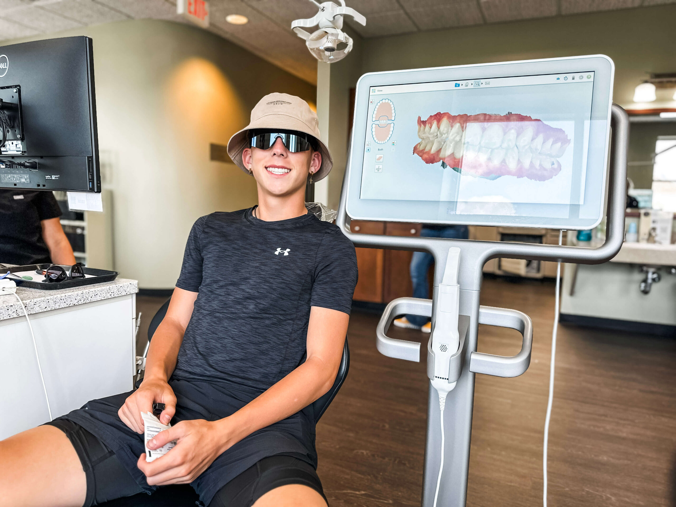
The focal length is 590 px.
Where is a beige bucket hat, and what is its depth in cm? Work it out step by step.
Location: (285, 120)
Edge pixels: (233, 135), (318, 130)
Size in pixels = √((318 − 233)² + (135 − 130)²) = 85 px
Physical size ≈ 24.8 cm
Distance from the camera = focal length × physical size ÷ size in pixels = 590 × 24.8 ÷ 85 = 172.1 cm
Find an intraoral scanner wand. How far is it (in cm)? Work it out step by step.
Location: (446, 321)
Edge pixels: (438, 390), (453, 247)
Size in pixels = √((453 − 438)² + (390 − 247)²) = 144 px
Physical size ≈ 31.3 cm
Distance from the camera = focal length × physical size ÷ size in pixels = 590 × 31.3 ÷ 144 = 128.2 cm
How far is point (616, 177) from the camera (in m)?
1.272
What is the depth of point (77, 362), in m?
1.702
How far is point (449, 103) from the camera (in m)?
1.363
